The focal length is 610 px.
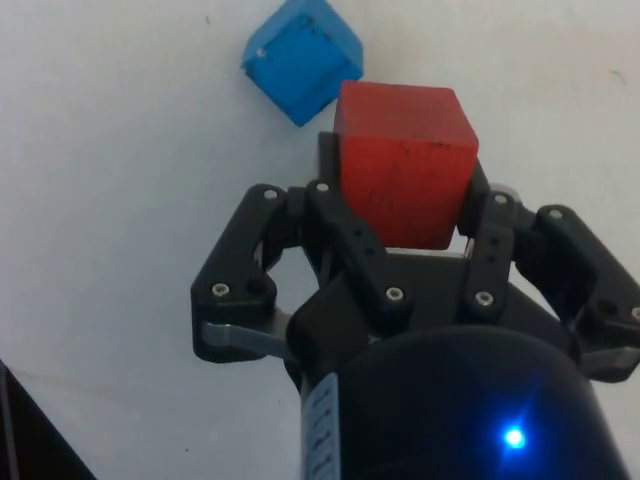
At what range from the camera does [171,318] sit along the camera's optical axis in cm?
53.1

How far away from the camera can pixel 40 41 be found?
381 mm

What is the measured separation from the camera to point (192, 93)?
0.400m

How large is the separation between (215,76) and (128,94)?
0.060 meters

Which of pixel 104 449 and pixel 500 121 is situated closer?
pixel 500 121

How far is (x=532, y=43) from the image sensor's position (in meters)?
0.376

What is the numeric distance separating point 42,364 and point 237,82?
0.346m

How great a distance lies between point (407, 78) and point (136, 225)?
23.0 cm

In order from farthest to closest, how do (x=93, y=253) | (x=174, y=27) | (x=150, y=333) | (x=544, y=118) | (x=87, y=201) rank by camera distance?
(x=150, y=333)
(x=93, y=253)
(x=87, y=201)
(x=544, y=118)
(x=174, y=27)

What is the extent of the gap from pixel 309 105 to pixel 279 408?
35.3 cm

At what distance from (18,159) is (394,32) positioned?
0.275 m

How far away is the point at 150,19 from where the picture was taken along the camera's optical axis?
1.217 ft

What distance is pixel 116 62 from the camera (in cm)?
38.8

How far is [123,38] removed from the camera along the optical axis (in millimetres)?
378

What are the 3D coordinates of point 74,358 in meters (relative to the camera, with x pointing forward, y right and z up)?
(0.566, -0.228, -0.099)

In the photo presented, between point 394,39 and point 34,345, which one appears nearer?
point 394,39

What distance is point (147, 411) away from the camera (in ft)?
2.011

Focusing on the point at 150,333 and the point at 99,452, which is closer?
the point at 150,333

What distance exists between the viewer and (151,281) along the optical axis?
50.4 cm

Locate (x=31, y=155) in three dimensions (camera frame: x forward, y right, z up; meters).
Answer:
(0.432, -0.204, 0.067)

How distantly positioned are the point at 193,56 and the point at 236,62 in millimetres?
27

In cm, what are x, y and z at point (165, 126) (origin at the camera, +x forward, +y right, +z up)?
(41.5, -10.6, 8.5)

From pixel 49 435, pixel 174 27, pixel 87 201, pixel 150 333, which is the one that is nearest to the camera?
pixel 174 27
